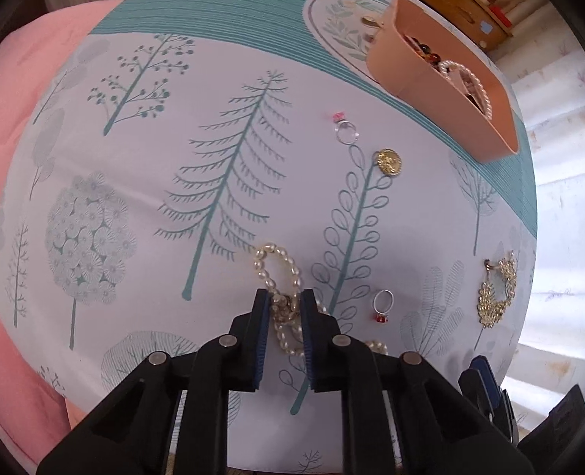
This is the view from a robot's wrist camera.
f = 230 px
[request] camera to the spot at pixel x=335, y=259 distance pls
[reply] 14.0 cm.
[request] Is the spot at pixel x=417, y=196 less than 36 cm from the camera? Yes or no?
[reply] Yes.
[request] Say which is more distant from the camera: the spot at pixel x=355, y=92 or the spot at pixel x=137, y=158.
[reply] The spot at pixel x=355, y=92.
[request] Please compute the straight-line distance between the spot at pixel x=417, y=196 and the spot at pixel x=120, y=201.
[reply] 20.4 cm.
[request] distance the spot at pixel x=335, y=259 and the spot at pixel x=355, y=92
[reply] 12.6 cm.
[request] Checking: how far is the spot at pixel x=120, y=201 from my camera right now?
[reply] 11.5 cm.
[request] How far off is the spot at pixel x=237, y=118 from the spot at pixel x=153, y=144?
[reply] 5.7 cm.
